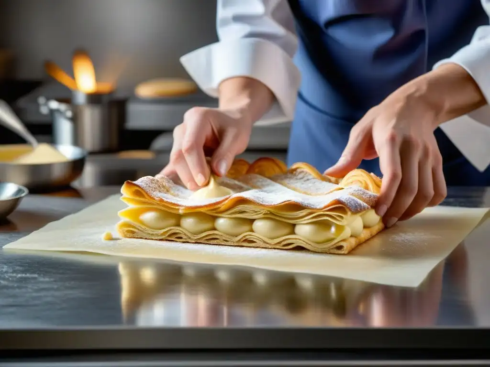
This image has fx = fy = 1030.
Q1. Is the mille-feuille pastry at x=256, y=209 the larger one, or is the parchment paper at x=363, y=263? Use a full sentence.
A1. Comparing the mille-feuille pastry at x=256, y=209 with the parchment paper at x=363, y=263 by longest dimension, the larger is the parchment paper.

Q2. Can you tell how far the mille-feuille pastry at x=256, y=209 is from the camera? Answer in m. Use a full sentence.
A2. From the viewpoint of this photo, the mille-feuille pastry at x=256, y=209 is 0.813 metres away.

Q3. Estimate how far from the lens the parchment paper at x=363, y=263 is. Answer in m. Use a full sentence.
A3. Seen from the camera, the parchment paper at x=363, y=263 lies at a depth of 0.772 metres.

